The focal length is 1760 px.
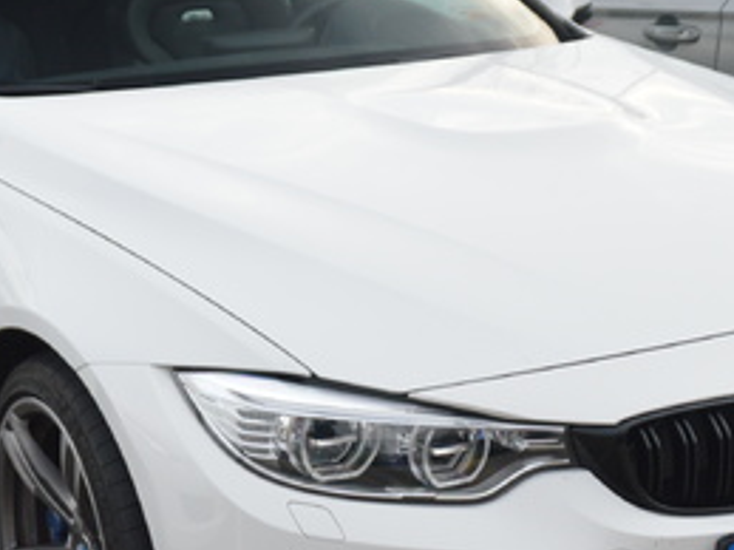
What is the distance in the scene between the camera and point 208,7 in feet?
13.0

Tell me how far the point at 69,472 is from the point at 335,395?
2.03ft

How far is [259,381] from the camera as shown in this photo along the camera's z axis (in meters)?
2.65

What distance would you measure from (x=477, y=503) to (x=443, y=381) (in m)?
0.19

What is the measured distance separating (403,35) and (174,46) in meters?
0.56

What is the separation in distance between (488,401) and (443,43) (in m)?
1.64

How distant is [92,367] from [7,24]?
1.20m

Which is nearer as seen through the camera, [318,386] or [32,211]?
[318,386]

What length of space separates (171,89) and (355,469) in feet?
4.29

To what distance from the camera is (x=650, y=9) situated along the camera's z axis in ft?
18.9

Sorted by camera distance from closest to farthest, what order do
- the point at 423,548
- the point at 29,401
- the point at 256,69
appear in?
the point at 423,548 → the point at 29,401 → the point at 256,69

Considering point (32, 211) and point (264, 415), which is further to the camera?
point (32, 211)

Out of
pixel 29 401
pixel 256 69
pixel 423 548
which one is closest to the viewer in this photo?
pixel 423 548

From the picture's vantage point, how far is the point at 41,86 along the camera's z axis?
142 inches

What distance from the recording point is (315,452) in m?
2.61

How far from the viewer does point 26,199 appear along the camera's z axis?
3186 mm

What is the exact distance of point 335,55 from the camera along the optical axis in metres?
3.92

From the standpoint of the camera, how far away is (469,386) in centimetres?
262

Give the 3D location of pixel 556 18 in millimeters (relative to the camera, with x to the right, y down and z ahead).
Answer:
(468, -632, 4371)

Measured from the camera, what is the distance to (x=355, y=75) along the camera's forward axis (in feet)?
12.5

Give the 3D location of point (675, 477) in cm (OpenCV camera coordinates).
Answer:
(46, 30, 265)

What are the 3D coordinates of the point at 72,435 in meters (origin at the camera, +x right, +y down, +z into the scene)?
(-0.48, 0.26, 2.87)

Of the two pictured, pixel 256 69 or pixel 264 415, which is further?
pixel 256 69
